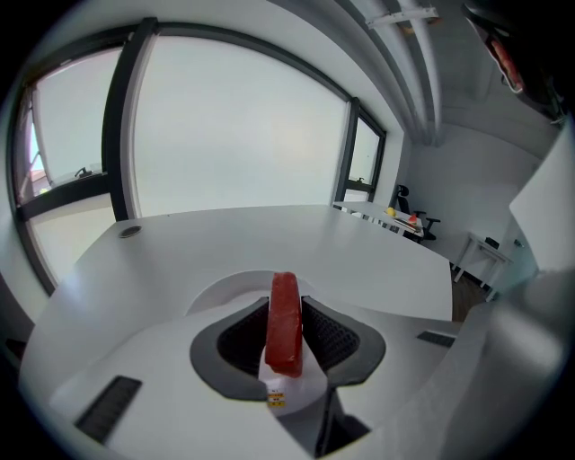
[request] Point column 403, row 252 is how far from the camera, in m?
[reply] 0.326 m
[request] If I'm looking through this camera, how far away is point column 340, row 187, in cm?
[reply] 128.4 cm
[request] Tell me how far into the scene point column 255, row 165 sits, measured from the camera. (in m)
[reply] 0.798 m
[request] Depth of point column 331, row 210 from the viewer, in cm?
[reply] 63.2 cm
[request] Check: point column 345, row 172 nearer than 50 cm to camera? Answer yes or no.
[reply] no
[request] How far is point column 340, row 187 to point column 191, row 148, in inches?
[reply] 50.0 in
